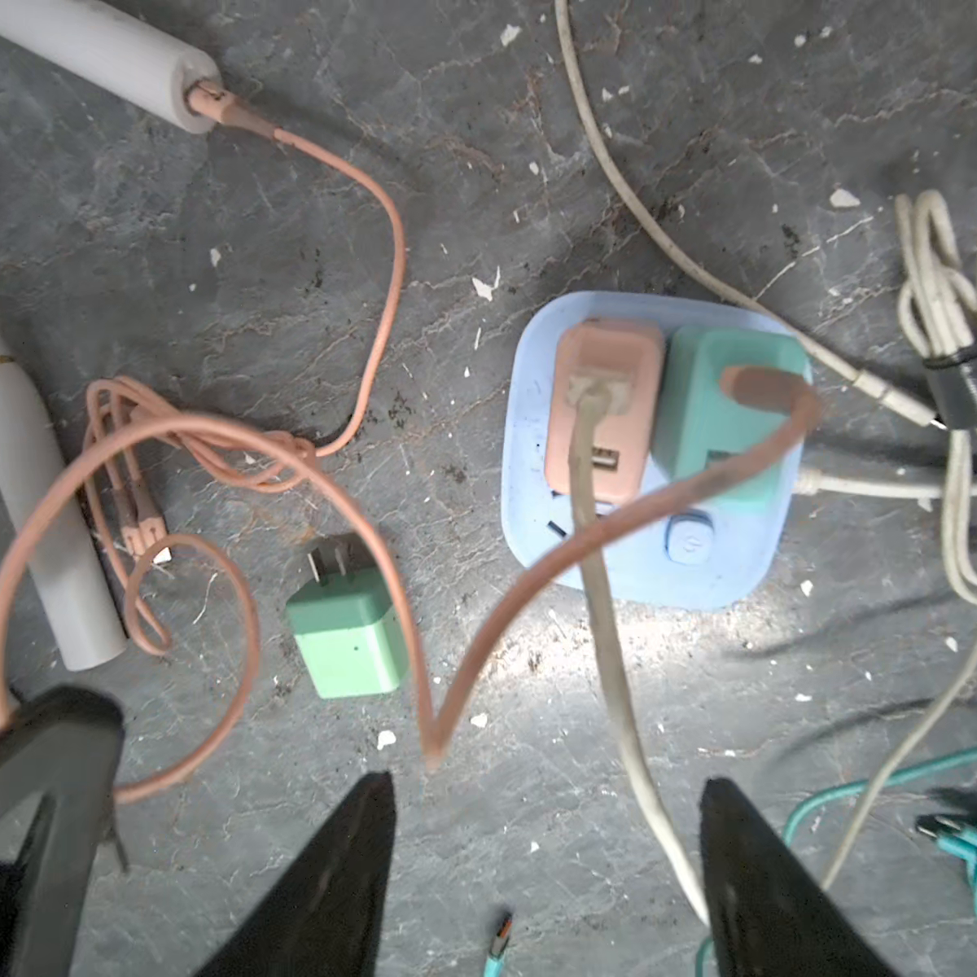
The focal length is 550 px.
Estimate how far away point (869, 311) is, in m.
0.187
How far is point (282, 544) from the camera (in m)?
0.249
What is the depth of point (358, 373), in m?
0.221
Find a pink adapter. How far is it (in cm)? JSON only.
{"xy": [630, 434], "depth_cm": 13.5}
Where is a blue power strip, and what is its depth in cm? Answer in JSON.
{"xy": [720, 558], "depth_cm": 18.5}
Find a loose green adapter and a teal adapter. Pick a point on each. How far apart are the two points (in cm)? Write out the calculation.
Loose green adapter: at (348, 641), depth ≈ 22.5 cm
Teal adapter: at (720, 422), depth ≈ 13.3 cm
Difference in the image plane ≈ 14.5 cm
Depth difference = 22.5 - 13.3 = 9.2 cm
Total distance = √(difference in the image plane² + depth difference²) = √(14.5² + 9.2²) = 17.2 cm
